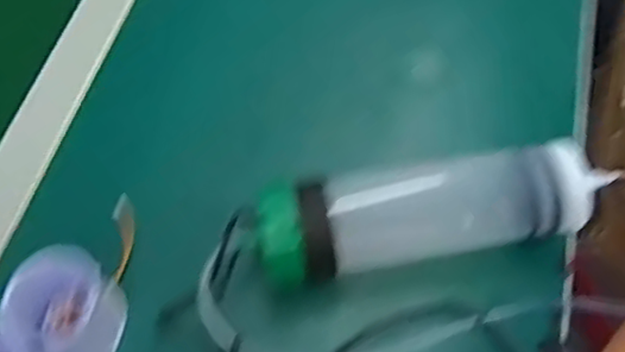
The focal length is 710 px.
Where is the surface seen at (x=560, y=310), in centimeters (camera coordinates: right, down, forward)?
(14.7, 8.0, 43.1)

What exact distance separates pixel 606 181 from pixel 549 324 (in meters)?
0.093

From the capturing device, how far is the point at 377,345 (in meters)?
0.426

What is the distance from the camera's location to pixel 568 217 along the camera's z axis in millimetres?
421

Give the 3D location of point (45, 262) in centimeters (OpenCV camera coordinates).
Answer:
(-15.4, 4.9, 41.6)

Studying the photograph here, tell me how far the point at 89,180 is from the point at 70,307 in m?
0.124

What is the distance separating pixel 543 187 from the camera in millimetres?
418

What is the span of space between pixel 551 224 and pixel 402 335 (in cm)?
11.0

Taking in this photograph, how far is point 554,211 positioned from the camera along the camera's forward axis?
16.42 inches

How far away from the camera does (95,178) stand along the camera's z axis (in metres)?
0.522

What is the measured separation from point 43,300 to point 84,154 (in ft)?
0.484

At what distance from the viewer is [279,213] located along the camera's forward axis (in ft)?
1.333

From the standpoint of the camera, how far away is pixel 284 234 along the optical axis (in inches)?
15.86

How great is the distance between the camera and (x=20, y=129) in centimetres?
50.3

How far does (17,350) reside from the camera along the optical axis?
1.284 feet

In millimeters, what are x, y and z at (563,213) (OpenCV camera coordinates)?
(147, 22, 421)
